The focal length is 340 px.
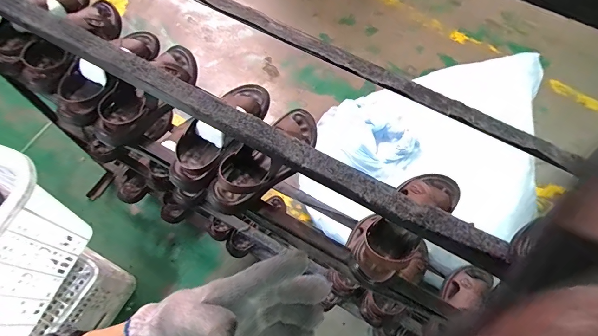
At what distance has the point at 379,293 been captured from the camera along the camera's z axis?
89.7 centimetres

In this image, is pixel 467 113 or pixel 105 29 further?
pixel 105 29

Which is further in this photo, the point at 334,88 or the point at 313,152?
the point at 334,88

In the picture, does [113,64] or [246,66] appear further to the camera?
[246,66]

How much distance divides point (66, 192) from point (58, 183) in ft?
0.367

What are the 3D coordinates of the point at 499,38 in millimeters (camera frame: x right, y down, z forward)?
(1248, -806, 2105)

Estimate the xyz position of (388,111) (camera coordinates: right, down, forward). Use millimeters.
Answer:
(377, -237, 1421)

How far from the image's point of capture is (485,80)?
1426 mm

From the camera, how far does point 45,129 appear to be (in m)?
1.456

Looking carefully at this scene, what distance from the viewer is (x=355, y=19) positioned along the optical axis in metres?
2.166

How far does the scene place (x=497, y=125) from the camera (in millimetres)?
449

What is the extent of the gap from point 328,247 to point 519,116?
1156mm

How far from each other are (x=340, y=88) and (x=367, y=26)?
1.676ft

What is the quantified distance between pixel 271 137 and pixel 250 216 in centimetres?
31.5

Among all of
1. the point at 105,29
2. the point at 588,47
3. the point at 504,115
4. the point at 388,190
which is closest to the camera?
the point at 388,190

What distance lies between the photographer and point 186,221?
1.340m

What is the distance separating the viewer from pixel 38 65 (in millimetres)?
756

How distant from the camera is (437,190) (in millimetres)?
676

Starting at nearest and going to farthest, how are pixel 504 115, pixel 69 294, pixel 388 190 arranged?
pixel 388 190 → pixel 69 294 → pixel 504 115

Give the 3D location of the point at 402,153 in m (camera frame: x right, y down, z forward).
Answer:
(0.374, -0.051, 1.220)

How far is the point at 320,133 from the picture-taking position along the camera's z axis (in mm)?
1520

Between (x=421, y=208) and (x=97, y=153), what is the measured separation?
102.1 cm

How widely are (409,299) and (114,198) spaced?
1.226 metres
